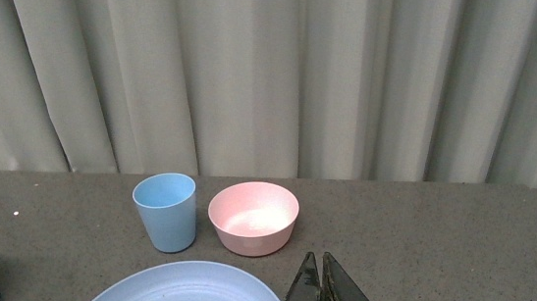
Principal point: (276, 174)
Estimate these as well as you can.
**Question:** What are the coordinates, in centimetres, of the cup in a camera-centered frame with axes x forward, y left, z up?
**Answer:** (46.1, 13.1, -4.4)

